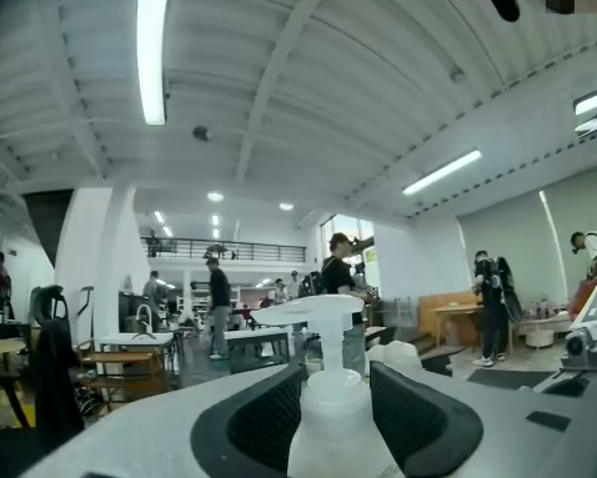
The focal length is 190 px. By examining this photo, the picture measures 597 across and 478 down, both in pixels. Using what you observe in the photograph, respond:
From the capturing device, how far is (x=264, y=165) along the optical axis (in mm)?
2565

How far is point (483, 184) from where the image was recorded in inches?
99.31

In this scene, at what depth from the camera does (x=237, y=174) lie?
245.0 centimetres

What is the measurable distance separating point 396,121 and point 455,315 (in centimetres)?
337.8

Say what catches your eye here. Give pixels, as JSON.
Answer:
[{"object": "dispenser", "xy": [344, 476]}]

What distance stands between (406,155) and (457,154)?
74.7cm

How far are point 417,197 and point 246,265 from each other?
4.269m

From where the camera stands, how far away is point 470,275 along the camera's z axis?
2754 mm

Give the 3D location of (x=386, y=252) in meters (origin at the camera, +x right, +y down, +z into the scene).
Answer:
(2.337, 0.322, 4.694)

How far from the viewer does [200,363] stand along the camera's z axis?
216.8 centimetres

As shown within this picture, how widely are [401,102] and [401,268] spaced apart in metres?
3.738

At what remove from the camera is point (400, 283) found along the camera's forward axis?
13.720 ft

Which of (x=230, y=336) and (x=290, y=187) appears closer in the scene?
(x=230, y=336)

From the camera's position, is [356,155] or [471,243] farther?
[471,243]

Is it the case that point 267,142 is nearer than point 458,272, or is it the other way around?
point 267,142

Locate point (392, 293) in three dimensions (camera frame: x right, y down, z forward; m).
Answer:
(2.422, 1.386, 4.339)

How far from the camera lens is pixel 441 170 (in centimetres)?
190.5

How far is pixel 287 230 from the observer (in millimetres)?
5501
